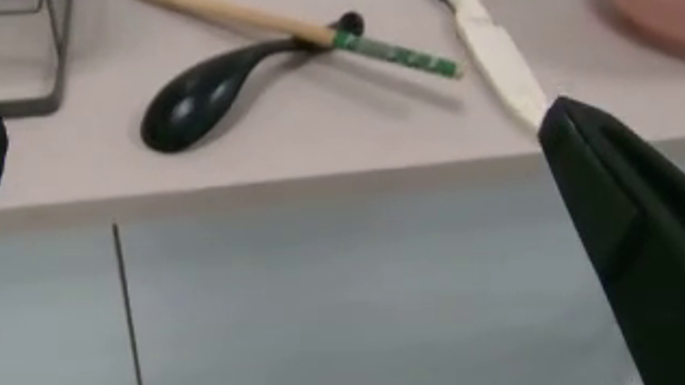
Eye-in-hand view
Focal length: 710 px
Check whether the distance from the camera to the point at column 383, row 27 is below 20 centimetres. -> No.
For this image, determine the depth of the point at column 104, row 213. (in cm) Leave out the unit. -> 32.2
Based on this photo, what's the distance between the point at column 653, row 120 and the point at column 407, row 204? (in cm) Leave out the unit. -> 14.0
